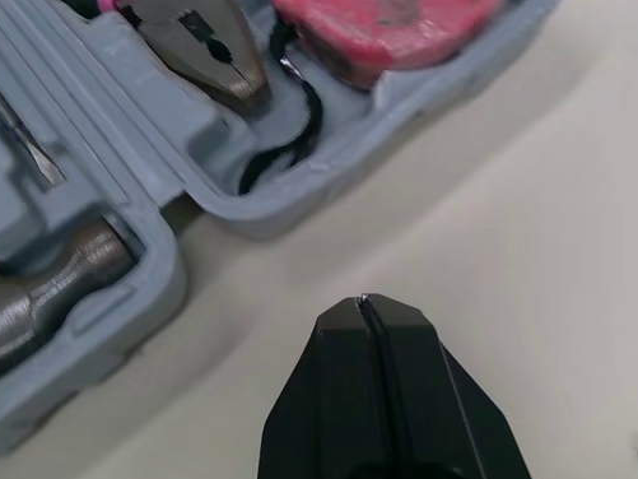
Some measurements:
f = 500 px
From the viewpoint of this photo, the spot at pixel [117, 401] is 121 mm away.
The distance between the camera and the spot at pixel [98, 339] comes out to 108 mm.
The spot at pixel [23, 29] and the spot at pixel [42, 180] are 50 mm apart.
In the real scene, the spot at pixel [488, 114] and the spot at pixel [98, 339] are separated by 120 mm, point to point.
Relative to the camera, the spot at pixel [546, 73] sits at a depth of 152 mm.
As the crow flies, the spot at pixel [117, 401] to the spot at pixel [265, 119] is 84 mm.
